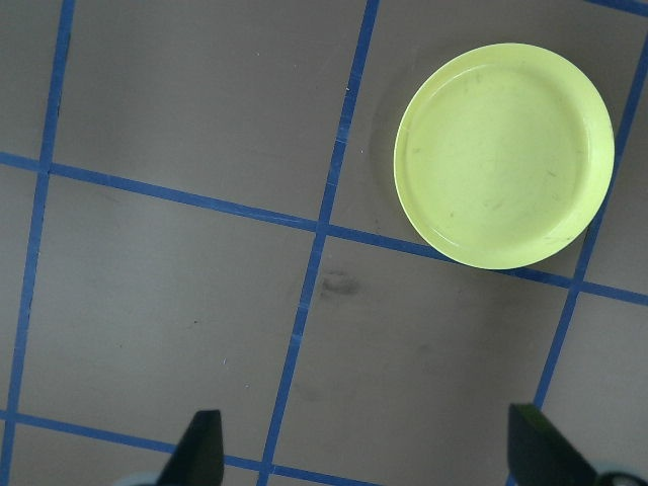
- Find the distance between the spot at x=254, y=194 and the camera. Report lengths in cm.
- approx. 40.9 cm
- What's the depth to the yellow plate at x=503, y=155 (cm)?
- approx. 40.4 cm
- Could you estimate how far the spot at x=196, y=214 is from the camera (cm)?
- approx. 41.1 cm
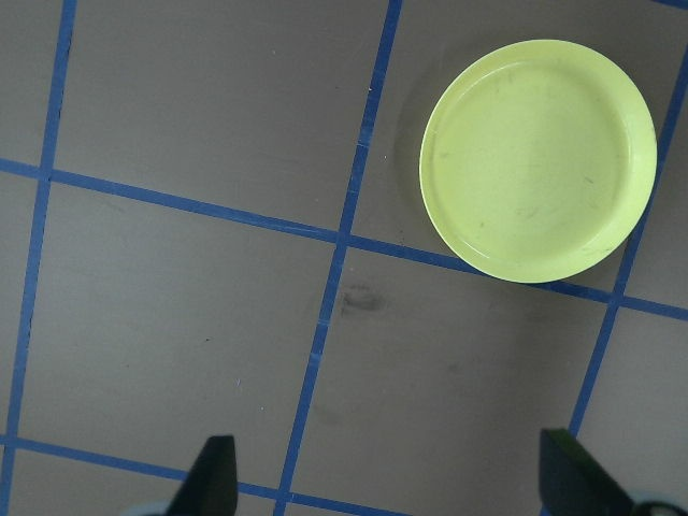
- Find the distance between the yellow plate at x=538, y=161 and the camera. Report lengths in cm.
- approx. 39.9 cm
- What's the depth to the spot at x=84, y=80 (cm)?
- approx. 38.6 cm
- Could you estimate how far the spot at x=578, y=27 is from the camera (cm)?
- approx. 38.4 cm
